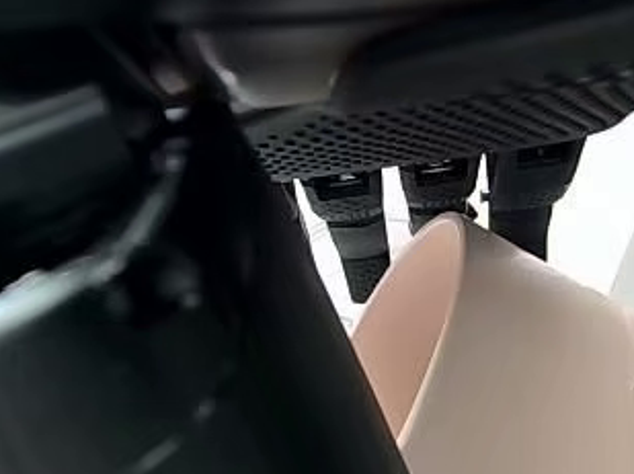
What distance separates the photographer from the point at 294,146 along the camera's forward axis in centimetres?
9.1

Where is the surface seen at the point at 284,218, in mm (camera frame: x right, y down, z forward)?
(-3, -2, 69)

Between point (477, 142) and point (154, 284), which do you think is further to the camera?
point (477, 142)

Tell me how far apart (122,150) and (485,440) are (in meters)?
0.068

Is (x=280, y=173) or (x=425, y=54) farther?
(x=280, y=173)

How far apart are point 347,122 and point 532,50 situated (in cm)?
2.8

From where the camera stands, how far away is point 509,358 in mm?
97

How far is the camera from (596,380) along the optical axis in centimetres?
10.0

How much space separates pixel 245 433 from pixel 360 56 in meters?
0.041

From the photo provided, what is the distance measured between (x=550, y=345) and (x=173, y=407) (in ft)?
0.216

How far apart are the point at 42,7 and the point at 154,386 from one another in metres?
0.035

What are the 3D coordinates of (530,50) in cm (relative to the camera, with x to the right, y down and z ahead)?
(2.3, -2.0, 6.5)

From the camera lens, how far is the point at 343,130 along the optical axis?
88 millimetres

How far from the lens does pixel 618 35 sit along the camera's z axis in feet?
0.209

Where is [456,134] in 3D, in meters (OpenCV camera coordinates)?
(0.021, -0.015, 0.091)

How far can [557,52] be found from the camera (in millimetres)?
65

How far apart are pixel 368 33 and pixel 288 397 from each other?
0.038 m

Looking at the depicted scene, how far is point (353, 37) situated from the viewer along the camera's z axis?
63 mm

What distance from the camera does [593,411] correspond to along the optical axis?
0.098 meters

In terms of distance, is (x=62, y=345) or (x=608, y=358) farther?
(x=608, y=358)

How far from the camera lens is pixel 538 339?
100 mm
